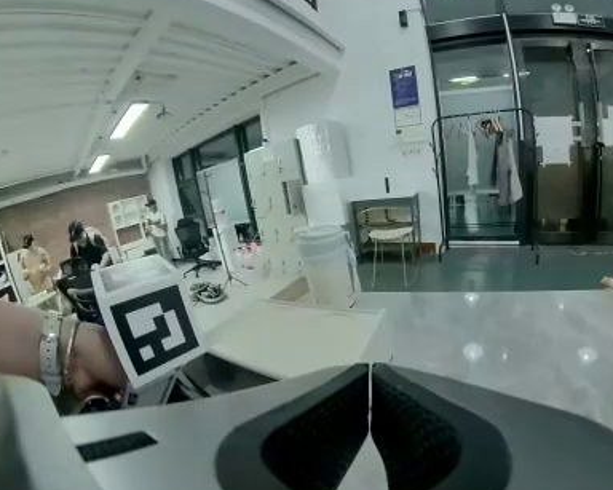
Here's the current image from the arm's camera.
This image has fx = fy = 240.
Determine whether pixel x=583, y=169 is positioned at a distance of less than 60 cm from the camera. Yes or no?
No.
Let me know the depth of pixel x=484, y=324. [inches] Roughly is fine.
~12 in.
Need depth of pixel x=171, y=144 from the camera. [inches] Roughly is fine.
~185 in.
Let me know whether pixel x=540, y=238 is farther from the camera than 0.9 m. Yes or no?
Yes.
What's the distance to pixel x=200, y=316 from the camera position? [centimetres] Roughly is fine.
~277 cm.
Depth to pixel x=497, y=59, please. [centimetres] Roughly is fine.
~165 cm.
